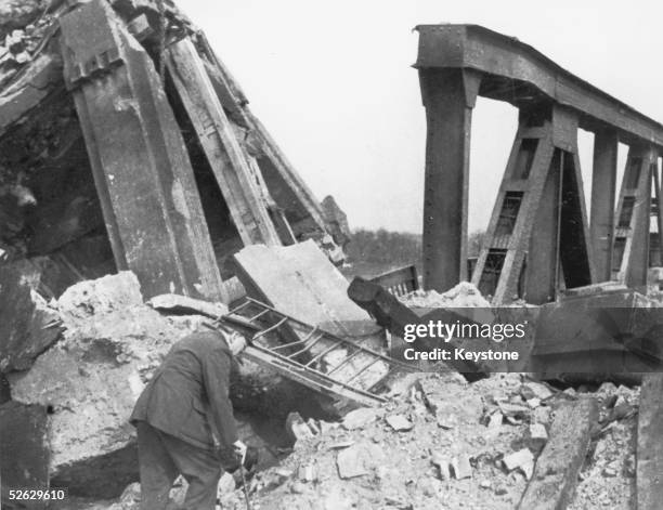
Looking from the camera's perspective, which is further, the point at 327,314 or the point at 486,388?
the point at 327,314

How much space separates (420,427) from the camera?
4227 mm

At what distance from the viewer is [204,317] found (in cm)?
552

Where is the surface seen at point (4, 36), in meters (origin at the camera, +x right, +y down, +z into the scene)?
(-2.95, -1.98, 7.44)

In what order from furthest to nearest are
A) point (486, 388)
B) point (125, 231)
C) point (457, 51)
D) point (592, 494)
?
point (125, 231) → point (457, 51) → point (486, 388) → point (592, 494)

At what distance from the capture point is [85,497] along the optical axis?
5.17 meters

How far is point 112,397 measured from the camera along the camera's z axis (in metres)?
5.06

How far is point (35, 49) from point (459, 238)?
4.08m

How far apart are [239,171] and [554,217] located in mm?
2801

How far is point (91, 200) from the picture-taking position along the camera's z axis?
8.05 meters

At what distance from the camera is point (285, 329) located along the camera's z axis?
5660mm

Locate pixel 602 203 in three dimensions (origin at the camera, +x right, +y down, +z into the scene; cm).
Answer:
(284, -54, 862)

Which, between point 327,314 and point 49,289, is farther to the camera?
point 49,289

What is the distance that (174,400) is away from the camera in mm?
3998

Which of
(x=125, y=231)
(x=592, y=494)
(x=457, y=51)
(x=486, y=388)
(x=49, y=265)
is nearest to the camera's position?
(x=592, y=494)

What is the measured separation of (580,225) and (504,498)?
425 cm

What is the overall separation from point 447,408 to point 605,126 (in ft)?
15.8

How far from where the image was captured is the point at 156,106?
6.91 meters

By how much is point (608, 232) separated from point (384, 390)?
15.1ft

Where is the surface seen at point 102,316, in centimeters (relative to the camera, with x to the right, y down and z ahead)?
(-149, 40, 536)

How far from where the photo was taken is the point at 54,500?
16.5ft

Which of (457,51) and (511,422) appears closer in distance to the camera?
(511,422)

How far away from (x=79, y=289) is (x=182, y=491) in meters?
1.63
